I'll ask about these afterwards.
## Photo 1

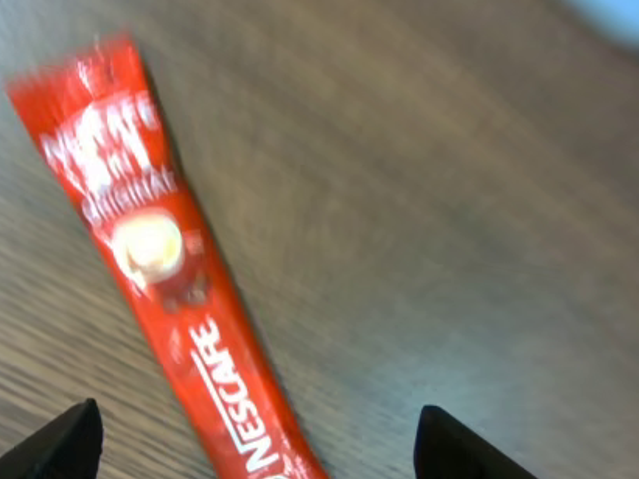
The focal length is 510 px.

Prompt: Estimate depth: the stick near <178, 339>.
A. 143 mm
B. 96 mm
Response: A

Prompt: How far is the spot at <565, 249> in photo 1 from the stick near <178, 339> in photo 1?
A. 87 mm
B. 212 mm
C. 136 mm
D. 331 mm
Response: C

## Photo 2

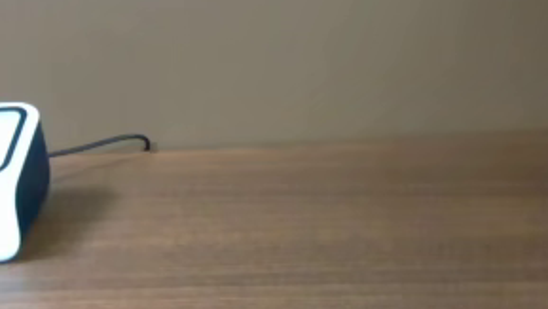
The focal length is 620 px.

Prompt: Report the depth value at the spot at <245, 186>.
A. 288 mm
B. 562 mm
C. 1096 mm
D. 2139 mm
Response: B

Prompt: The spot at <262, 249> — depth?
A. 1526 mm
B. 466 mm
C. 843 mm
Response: B

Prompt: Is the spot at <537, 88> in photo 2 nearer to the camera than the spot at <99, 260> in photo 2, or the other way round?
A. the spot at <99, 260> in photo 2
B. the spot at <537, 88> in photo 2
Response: A

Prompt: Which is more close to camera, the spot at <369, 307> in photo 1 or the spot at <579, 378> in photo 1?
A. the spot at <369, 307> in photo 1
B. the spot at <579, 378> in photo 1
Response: A

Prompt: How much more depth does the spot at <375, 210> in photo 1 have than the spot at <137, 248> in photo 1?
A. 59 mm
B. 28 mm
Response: B

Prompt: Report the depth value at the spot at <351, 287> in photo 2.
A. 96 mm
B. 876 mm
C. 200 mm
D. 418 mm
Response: D

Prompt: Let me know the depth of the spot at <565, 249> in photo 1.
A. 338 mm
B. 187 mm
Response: B

